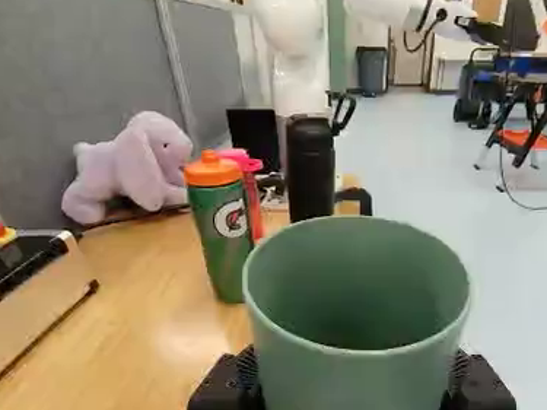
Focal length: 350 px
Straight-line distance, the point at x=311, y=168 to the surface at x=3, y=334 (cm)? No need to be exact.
44
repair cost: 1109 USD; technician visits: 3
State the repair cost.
1109 USD
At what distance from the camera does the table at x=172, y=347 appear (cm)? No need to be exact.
47
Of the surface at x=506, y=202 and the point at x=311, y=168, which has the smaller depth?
point at x=311, y=168
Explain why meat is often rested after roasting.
Resting lets the juices settle so that less is lost when the meat is cut.
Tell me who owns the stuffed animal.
Can't tell from the photo.
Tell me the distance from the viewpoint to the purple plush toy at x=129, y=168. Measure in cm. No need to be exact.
81
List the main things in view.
A green container in a gripper, a green bottle with an orange lid, a black bottle, a plush toy, and a white robot arm are in view.
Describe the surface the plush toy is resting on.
It is resting on a light brown, wood-look tabletop.
